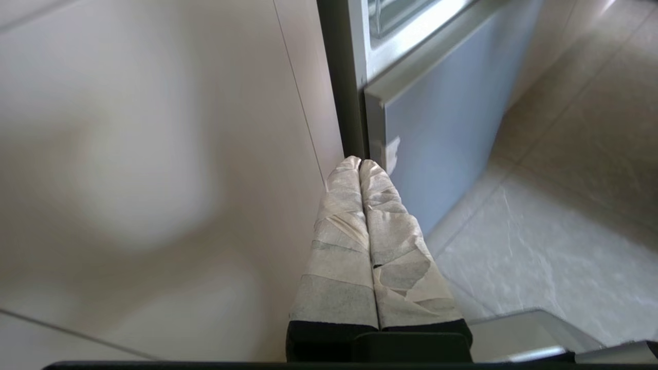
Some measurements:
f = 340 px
What's the depth of the point at x=77, y=350 in this frame, in millimetres? Roughly is fine. Say it as you would aloud. Four hundred seventy-three millimetres.
How far apart, point to point, are the point at x=76, y=40 and the point at x=269, y=52, in millimetres? Roughly is fine. Say it as you would aloud. Two hundred eight millimetres.
What is the true 3D distance from the point at x=361, y=36 to the point at x=505, y=148, in millimetres? Roughly is fine. Say it as you would aloud. One thousand one hundred sixty-two millimetres.
Figure out whether the point at x=76, y=40 or the point at x=361, y=36 is nearer the camera. The point at x=76, y=40.
Find out if the point at x=628, y=219 is farther than 620 millimetres from the camera Yes.
How much is the distance from the point at x=77, y=350 to the point at x=563, y=245, in millimetres? Roughly is fine. Say it as you would aloud. One thousand three hundred eighty millimetres.
Say the depth of the point at x=563, y=245. Measure in millimetres. Roughly is fine. Say it as you would aloud. One thousand one hundred eighty millimetres.
Which is closer: the point at x=505, y=148, the point at x=269, y=52? The point at x=269, y=52.
